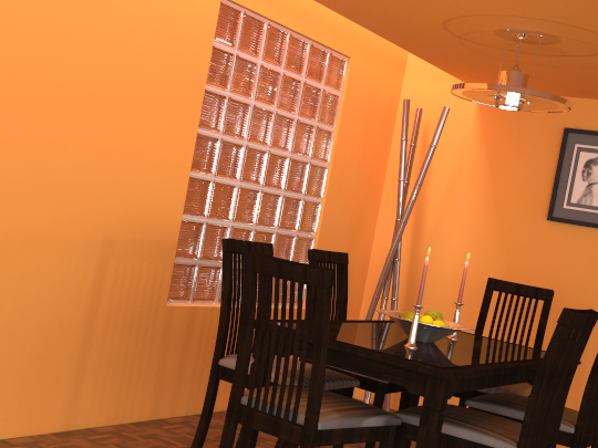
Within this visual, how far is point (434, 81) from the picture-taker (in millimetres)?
5208

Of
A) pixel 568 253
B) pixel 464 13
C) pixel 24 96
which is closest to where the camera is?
pixel 24 96

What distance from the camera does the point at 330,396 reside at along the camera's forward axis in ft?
9.36

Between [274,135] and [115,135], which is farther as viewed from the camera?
[274,135]

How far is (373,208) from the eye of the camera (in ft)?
17.2

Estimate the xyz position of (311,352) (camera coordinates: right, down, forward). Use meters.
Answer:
(0.04, 0.39, 2.94)

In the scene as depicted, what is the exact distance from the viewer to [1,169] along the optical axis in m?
3.07

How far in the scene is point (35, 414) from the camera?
3367mm

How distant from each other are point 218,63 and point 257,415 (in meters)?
1.76

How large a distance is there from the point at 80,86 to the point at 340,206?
1.93 metres

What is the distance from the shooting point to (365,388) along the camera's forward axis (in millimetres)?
3629

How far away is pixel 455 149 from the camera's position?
5.11m

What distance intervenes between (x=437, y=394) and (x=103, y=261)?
4.62 feet

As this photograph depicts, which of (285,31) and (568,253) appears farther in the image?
(568,253)

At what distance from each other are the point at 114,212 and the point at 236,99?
0.83 meters

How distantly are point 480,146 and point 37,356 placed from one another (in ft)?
8.67

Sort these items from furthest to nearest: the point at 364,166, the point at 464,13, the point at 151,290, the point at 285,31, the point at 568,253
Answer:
the point at 364,166
the point at 568,253
the point at 285,31
the point at 151,290
the point at 464,13

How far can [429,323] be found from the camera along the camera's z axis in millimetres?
3226

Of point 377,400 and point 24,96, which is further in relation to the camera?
point 377,400

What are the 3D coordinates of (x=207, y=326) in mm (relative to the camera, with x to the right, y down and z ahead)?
(-388, 437, 4147)

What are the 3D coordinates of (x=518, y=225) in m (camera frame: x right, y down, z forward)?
(1.08, 0.01, 4.90)

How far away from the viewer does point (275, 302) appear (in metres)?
2.64

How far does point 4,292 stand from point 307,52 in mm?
1935
